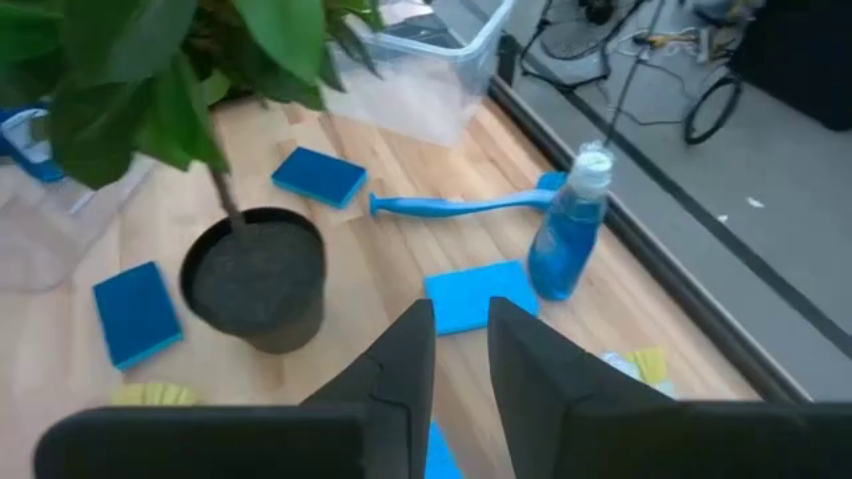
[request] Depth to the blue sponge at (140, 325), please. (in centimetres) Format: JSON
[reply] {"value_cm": 41.9}
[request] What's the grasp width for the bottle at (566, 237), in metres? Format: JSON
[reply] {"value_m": 0.046}
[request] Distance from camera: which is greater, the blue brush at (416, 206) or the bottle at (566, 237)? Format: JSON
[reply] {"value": "blue brush"}
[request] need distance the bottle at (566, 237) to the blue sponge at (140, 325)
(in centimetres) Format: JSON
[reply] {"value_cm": 41.3}
